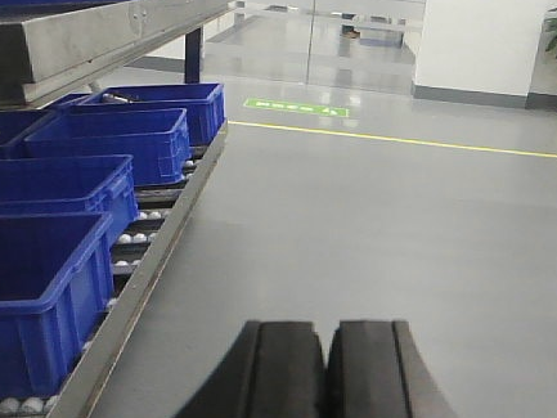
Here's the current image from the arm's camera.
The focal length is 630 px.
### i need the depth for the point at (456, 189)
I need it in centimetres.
317.8

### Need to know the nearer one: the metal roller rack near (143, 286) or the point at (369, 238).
metal roller rack near (143, 286)

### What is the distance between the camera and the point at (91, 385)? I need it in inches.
43.3

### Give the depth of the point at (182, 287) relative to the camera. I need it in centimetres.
207.0

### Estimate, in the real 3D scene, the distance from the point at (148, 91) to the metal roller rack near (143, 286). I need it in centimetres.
137.8

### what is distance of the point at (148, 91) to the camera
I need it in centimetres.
260.3

